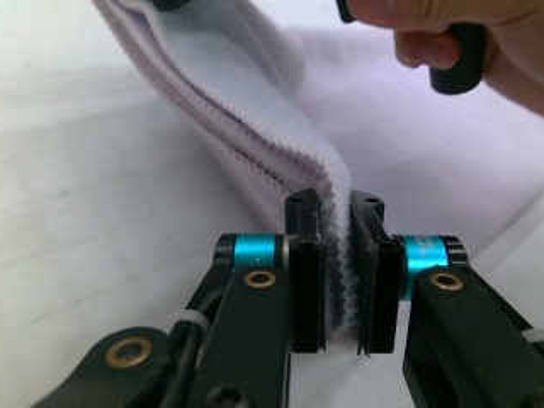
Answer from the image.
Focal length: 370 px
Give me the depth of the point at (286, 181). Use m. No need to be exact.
Around 0.12 metres

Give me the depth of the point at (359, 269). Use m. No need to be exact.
Around 0.09 metres

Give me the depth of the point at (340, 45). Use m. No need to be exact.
Around 0.31 metres

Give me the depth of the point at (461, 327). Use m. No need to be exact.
Around 0.06 metres

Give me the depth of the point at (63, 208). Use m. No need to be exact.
Around 0.15 metres

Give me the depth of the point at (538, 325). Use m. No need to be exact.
Around 0.18 metres

